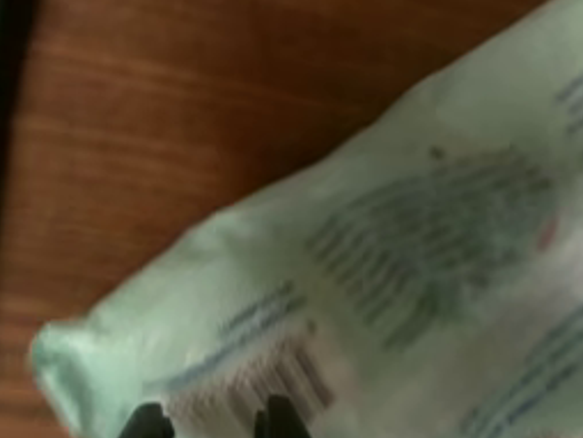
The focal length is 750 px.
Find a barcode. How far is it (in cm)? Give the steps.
Pixel: (212, 411)
Opposite edges: (194, 432), (320, 370)
Size in pixels = sqrt((320 - 194)^2 + (432 - 370)^2) = 140 px
Actual size: about 2.0 cm
Depth = focal length * actual size / size in pixels = 750 * 2.0 / 140 = 10.7 cm
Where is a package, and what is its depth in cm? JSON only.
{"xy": [453, 290], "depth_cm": 11.7}
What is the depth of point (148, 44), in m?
0.122
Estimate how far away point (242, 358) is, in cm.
10.6
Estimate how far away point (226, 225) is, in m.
0.113
